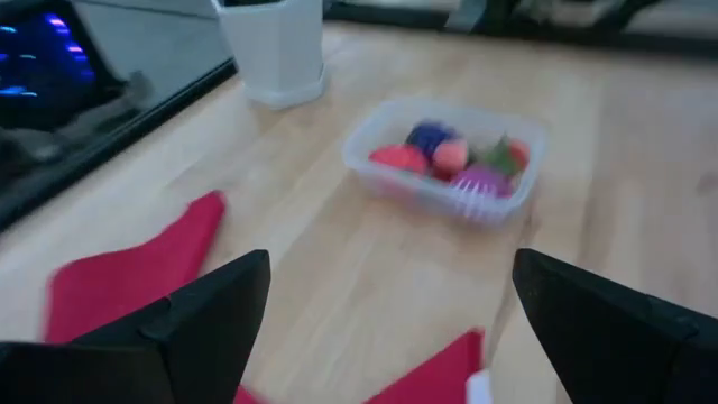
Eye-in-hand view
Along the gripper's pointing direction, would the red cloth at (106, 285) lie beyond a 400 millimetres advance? no
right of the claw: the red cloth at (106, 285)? no
